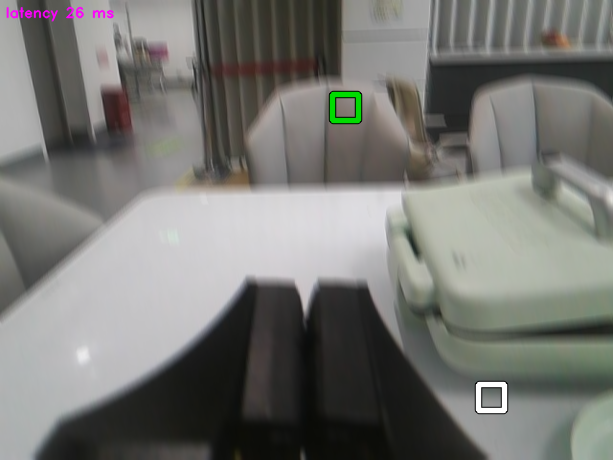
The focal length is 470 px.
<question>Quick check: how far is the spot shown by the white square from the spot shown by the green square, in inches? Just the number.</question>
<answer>39.2</answer>
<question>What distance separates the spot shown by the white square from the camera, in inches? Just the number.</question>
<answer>14.8</answer>
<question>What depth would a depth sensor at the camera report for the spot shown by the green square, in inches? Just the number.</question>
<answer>50.2</answer>
